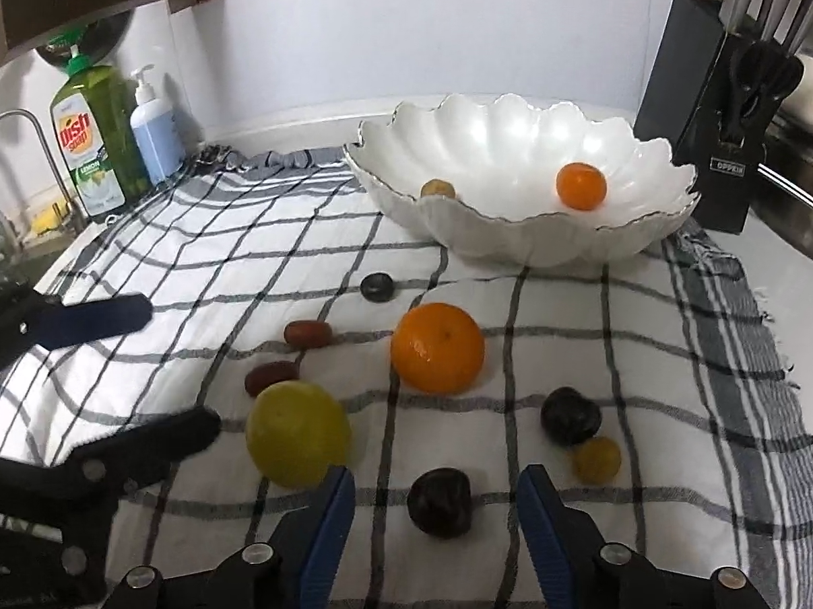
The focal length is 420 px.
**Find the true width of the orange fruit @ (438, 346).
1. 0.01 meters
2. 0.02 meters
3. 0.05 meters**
3. 0.05 meters

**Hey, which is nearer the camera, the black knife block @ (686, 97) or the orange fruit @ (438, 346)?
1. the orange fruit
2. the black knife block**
1. the orange fruit

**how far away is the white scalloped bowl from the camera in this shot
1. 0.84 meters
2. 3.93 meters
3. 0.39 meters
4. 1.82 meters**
3. 0.39 meters

